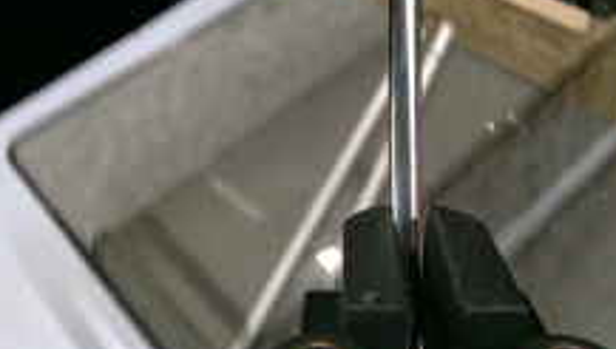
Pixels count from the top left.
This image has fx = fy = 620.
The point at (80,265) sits 13 in from the camera.
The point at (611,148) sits 12 in from the camera.
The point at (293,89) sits 14 in from the camera.
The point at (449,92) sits 14 in from the camera.
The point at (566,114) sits 10 in from the camera.
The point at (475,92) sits 14 in from the camera.
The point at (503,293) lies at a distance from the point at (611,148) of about 11 in.
